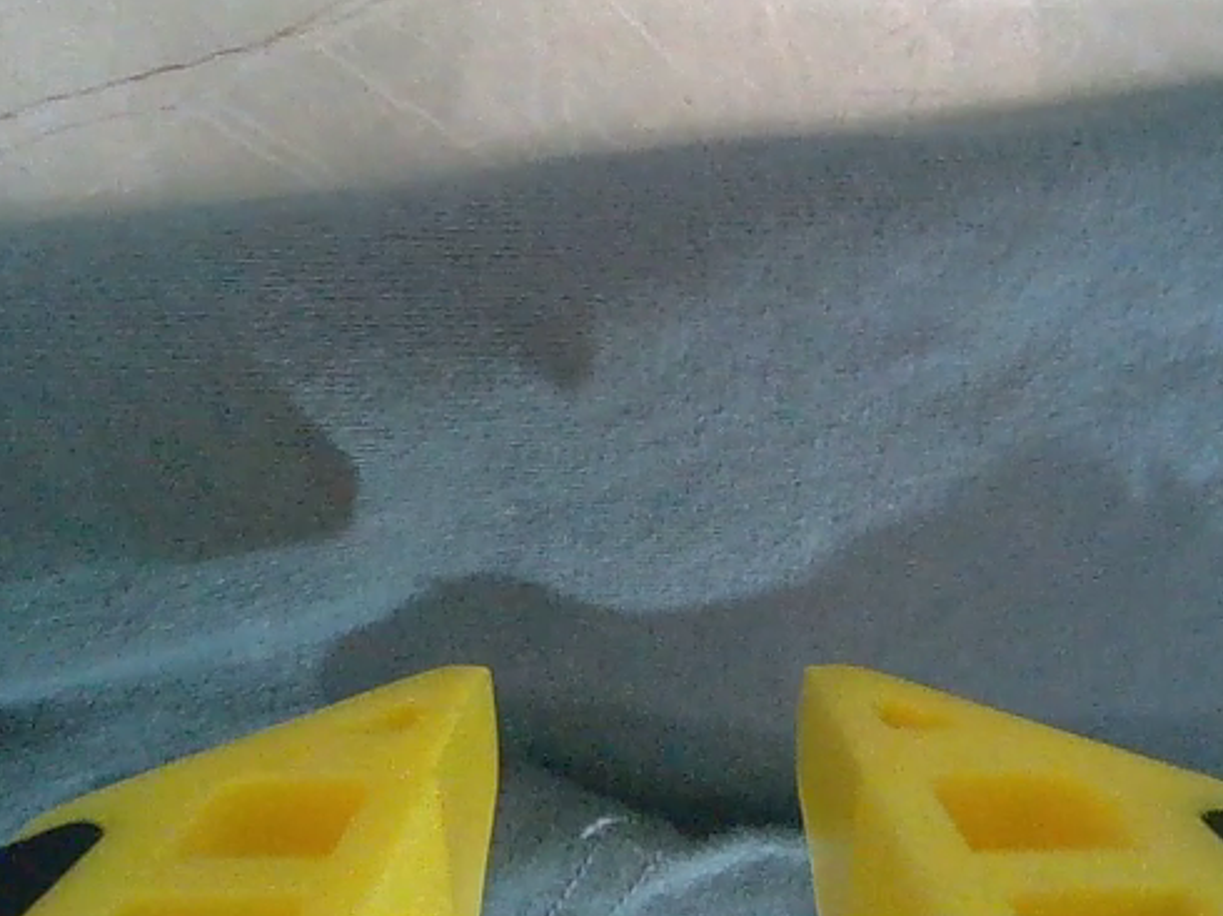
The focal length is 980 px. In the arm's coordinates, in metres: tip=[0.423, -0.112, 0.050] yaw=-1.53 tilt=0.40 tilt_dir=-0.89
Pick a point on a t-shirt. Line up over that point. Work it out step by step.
T-shirt: pixel (730, 420)
Going straight down, the gripper lands at: (569, 587)
Gap right in the picture: about 0.021 m
Gap up in the picture: about 0.019 m
Picture right, in the arm's axes = (cos(yaw), sin(yaw)) = (cos(-1.53), sin(-1.53)) = (0.041, -0.999)
Picture up, in the arm's axes = (-sin(yaw), cos(yaw)) = (0.999, 0.041)
Move = gap right * picture right + gap up * picture up = 0.021 * (0.041, -0.999) + 0.019 * (0.999, 0.041) = (0.020, -0.020) m
Target = tip + move = (0.423, -0.112) + (0.020, -0.020) = (0.443, -0.132) m
Distance to move = sqrt(0.020^2 + (-0.020)^2) = 0.028 m
Lined up before the move (within 0.02 m)? 0.028 >= 0.02, so no
